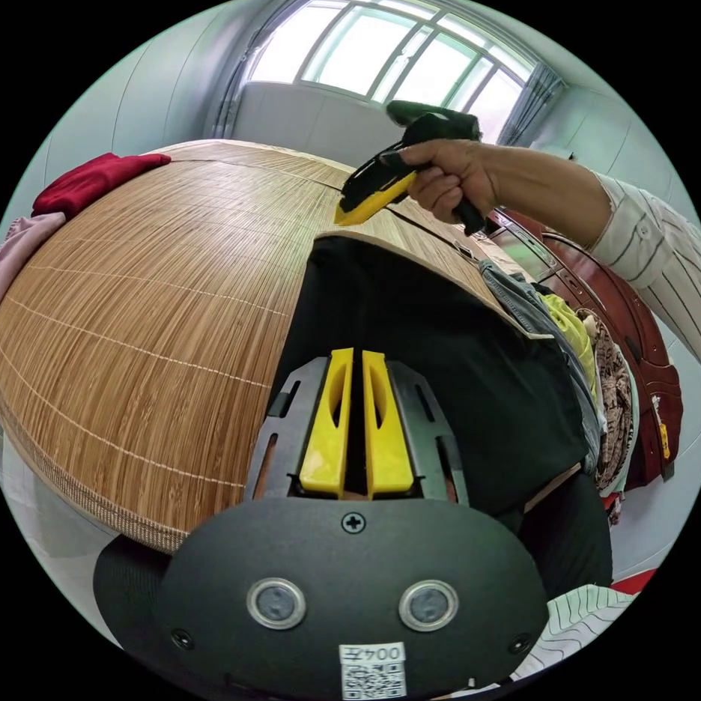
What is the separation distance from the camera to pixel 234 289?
0.757ft

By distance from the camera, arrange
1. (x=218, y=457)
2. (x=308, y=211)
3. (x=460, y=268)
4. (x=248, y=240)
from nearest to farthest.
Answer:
(x=218, y=457)
(x=248, y=240)
(x=308, y=211)
(x=460, y=268)

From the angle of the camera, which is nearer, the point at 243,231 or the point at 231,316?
the point at 231,316

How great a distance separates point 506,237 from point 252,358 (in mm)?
2697

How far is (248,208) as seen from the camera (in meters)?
0.375

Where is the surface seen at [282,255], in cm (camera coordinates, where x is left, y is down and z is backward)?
(10.7, -15.1, -30.9)

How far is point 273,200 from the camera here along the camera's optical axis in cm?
45.0

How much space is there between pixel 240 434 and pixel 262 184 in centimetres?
72.7

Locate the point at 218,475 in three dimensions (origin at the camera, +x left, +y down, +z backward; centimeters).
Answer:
(9.8, 9.1, -12.1)

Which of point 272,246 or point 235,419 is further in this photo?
point 272,246

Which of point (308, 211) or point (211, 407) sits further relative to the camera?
point (308, 211)

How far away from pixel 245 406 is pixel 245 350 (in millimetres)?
58

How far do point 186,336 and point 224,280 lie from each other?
0.316ft

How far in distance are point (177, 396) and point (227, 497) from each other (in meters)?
0.091

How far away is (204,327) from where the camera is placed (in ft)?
0.610

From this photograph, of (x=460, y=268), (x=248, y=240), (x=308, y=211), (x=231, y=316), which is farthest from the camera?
(x=460, y=268)

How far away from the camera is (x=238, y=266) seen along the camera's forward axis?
25.7 centimetres

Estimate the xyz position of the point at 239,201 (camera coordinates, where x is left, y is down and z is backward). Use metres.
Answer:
(0.259, -0.349, -0.385)

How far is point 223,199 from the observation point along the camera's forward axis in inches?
14.48

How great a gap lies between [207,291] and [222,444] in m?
0.175

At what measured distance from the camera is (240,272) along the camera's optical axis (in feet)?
0.825

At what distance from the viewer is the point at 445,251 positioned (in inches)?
30.24

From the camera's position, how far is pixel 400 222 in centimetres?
72.9
